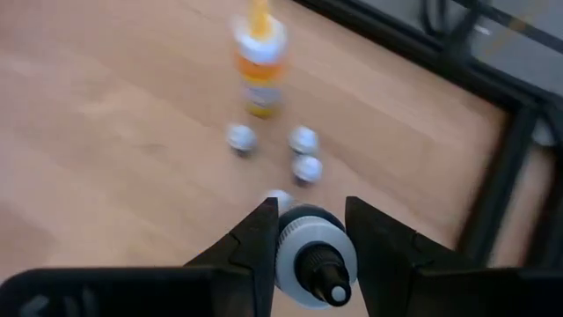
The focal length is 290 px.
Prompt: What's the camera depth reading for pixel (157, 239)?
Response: From where the picture was taken, pixel (157, 239) is about 0.235 m away.

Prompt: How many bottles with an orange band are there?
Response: There is one bottle with an orange band.

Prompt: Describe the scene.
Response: A black gripper holds a small black and white object above a light wooden surface. Beyond it are some small whitish round objects and a blurry bottle in orange, white and yellow. A black frame stands at the right.

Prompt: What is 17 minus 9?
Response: 17 minus 9 is 8.

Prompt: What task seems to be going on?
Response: The gripper seems to be picking up or placing a small object with a white ring and a black tip above a wooden surface.

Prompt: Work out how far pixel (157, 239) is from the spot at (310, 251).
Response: The Euclidean distance from pixel (157, 239) to the spot at (310, 251) measures 0.191 m.

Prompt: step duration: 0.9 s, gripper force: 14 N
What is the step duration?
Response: 0.9 s

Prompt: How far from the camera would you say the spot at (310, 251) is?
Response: From the viewpoint of this photo, the spot at (310, 251) is 0.085 m away.

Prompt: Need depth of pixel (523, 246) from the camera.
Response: The scene depth at pixel (523, 246) is 0.237 m.

